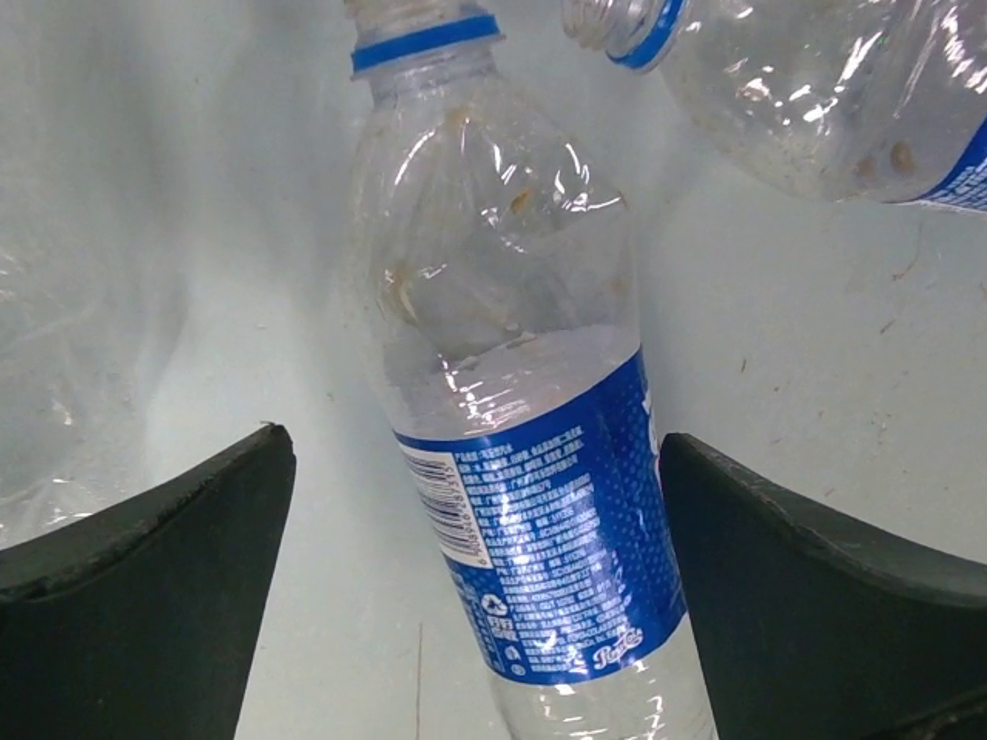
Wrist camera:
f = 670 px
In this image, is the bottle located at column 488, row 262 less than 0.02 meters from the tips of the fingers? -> No
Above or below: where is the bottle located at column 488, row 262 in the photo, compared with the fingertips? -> Above
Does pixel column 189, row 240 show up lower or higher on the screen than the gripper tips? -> Higher
